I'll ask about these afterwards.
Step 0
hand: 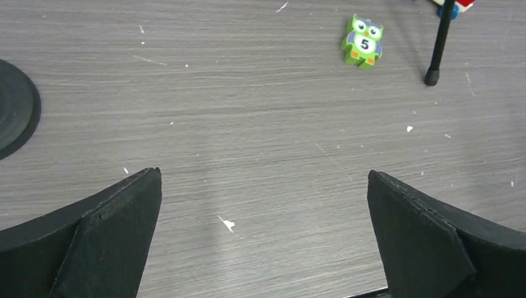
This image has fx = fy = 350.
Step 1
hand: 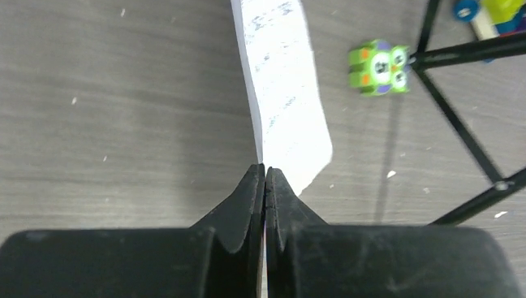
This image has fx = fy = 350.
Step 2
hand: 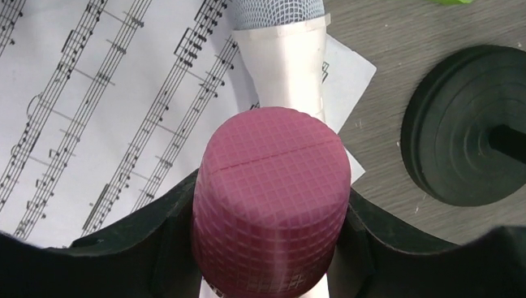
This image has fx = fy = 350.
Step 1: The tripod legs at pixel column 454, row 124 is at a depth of 31.8 cm.
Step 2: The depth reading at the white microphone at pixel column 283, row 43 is 15.6 cm.
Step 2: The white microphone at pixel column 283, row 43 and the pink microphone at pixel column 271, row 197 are 9.9 cm apart.
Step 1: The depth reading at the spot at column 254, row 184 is 12.3 cm.
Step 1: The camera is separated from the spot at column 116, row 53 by 25.2 cm.
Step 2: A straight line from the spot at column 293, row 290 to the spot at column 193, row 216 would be 3.4 cm long.
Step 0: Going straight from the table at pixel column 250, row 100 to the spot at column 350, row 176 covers 15.6 cm.
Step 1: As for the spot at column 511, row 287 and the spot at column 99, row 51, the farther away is the spot at column 99, row 51.
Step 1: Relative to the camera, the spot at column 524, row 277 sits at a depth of 53.2 cm.
